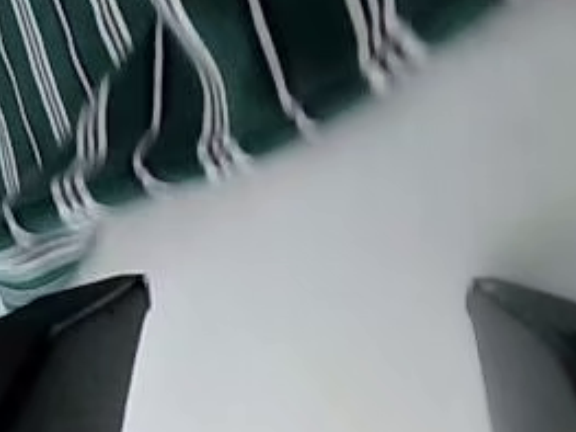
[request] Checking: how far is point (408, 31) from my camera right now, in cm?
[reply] About 10.2 centimeters.
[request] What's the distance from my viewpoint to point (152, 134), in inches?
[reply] Around 5.4 inches.
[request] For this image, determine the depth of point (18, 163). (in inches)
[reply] It's 7.8 inches away.
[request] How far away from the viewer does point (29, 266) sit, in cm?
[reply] Maybe 19.7 centimeters.
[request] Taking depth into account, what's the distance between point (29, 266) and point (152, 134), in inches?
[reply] Around 3.3 inches, point to point.
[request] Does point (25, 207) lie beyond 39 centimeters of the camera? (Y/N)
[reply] N
